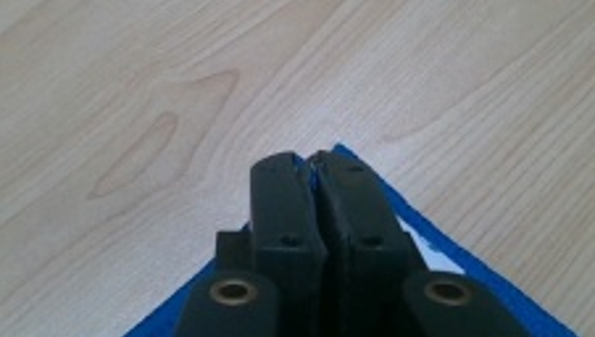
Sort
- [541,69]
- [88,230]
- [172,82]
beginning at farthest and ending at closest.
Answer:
[541,69], [172,82], [88,230]

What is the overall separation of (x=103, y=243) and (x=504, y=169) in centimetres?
12.4

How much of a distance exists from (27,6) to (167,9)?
0.047 metres

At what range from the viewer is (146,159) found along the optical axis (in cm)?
17.0

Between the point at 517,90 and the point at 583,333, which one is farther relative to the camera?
the point at 517,90

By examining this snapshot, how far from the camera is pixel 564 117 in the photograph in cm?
19.6

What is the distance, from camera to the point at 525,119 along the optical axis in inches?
7.64

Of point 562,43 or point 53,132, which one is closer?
point 53,132

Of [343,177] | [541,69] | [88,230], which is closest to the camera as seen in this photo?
[343,177]

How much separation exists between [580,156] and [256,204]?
138 millimetres

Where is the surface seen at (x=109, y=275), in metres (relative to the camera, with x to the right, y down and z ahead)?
(-0.052, 0.030, 0.155)

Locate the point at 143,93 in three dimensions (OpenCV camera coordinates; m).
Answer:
(-0.049, -0.024, 0.178)

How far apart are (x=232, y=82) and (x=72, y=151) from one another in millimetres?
55

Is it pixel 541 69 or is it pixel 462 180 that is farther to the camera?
pixel 541 69

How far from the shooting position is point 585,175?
189 millimetres

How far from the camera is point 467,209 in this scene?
7.02 inches

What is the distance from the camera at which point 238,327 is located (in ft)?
0.216

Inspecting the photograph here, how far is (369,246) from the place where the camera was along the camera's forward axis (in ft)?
0.270

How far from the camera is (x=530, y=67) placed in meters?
0.203

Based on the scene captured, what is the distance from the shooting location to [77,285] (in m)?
0.153

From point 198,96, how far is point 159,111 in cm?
1.4

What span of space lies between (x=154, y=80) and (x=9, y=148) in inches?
1.92

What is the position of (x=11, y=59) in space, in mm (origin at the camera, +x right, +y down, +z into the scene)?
(-92, -35, 176)
